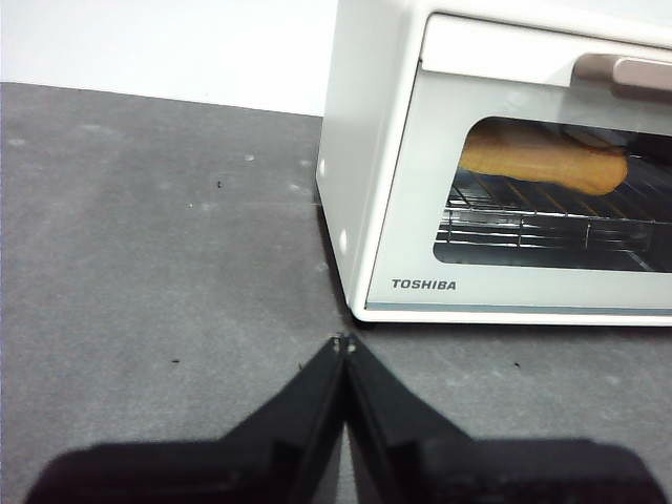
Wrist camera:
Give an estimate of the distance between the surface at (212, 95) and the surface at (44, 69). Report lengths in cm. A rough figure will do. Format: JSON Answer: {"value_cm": 23}
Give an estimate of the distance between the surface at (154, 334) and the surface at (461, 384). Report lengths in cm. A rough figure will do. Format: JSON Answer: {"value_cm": 19}
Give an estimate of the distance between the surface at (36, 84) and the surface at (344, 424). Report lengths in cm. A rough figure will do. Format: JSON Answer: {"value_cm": 76}
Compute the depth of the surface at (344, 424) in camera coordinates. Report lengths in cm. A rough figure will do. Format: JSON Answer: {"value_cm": 12}
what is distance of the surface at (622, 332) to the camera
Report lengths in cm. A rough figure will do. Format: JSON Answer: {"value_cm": 37}
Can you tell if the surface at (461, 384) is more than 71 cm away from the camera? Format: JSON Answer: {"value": false}
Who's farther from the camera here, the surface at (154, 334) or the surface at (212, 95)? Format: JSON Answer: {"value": "surface at (212, 95)"}
